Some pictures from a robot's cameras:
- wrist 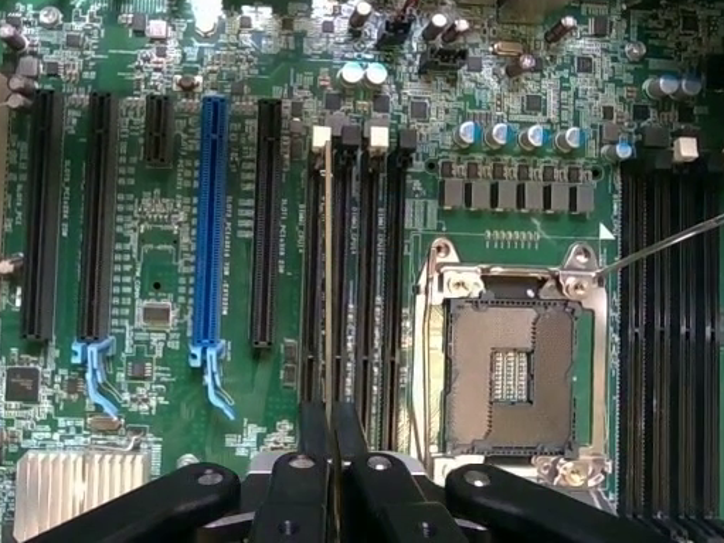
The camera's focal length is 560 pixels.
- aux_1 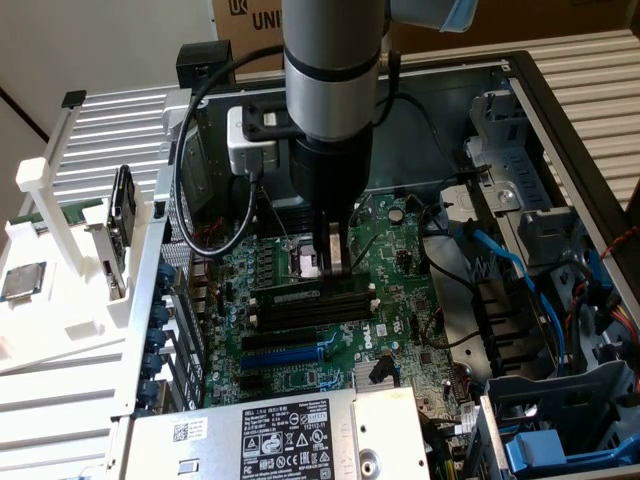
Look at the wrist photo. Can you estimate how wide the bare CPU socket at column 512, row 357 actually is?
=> Somewhere near 49 millimeters.
